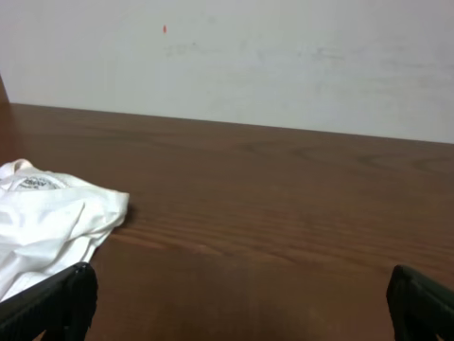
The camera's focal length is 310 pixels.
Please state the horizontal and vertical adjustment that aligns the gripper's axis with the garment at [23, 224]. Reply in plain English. You'd move 8.3 inches left and 4.1 inches down.
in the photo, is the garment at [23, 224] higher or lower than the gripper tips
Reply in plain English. The garment at [23, 224] is higher in the photo.
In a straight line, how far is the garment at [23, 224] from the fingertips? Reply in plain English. Around 11.5 inches, I'd say.
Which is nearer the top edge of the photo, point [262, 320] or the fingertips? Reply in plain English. The fingertips are nearer the top of the photo than point [262, 320].
